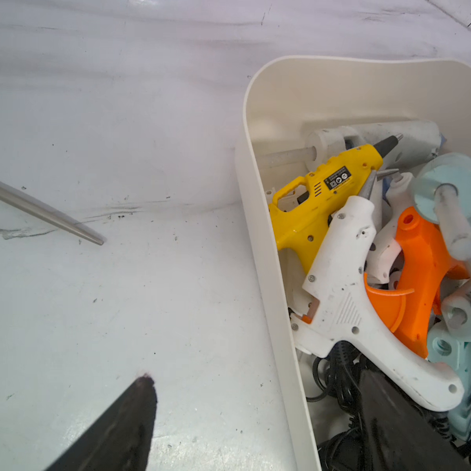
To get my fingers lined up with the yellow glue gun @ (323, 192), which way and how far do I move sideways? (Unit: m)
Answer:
0.054 m to the right, roughly.
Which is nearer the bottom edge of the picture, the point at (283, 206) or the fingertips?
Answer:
The fingertips are nearer the bottom of the picture than the point at (283, 206).
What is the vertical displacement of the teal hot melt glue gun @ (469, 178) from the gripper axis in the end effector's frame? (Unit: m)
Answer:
0.043 m up relative to the gripper axis.
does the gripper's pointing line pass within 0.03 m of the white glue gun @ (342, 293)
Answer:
no
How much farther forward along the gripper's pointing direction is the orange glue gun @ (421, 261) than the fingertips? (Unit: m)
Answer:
0.096 m forward.
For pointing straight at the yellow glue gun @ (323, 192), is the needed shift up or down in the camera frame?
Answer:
It has to go up to point at the yellow glue gun @ (323, 192).
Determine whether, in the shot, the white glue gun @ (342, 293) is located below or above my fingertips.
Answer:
The white glue gun @ (342, 293) appears above the fingertips in the shot.
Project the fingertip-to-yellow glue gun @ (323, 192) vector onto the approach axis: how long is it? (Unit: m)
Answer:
0.123 m.
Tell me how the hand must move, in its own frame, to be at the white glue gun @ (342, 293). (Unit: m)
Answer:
The TCP reaches the white glue gun @ (342, 293) after a tool-frame translation of 0.060 m to the right, 0.020 m down and 0.074 m forward.
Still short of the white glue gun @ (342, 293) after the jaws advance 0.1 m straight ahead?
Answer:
no
